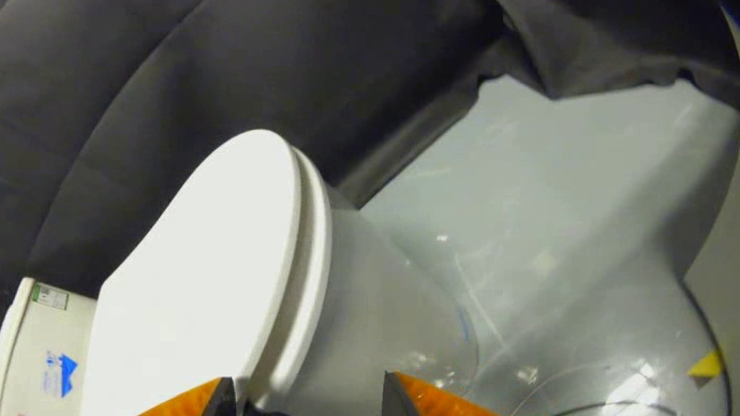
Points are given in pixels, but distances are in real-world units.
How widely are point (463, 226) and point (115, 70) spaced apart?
0.68 metres

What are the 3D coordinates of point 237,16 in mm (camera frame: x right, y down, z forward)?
(-204, -388, 491)

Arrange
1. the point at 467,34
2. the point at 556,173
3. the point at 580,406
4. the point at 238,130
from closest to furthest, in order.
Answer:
the point at 580,406
the point at 556,173
the point at 238,130
the point at 467,34

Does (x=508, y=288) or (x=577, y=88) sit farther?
(x=577, y=88)

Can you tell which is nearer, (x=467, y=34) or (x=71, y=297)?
(x=71, y=297)

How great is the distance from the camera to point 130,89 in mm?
476

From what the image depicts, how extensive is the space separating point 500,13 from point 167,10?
2.328 feet

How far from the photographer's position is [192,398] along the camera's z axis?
10.4cm

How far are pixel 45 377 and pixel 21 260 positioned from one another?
0.46 metres

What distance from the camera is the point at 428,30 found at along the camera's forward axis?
0.65m

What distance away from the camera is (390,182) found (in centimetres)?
78.2

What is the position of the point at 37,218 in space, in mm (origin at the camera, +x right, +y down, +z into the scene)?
(-681, 0, 487)

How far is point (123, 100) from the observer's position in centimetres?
48.0

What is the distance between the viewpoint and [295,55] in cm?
57.8

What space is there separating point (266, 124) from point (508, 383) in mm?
634

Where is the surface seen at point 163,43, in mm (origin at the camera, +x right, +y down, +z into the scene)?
(-327, -337, 461)

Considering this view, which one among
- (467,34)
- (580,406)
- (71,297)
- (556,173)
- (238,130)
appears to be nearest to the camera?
(580,406)

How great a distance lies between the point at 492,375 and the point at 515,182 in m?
0.36

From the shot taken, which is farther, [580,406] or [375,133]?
[375,133]

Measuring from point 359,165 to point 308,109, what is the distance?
0.625 feet

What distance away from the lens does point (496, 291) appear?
0.48 m

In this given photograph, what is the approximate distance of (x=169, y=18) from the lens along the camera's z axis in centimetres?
44.0

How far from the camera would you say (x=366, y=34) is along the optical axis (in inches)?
24.01
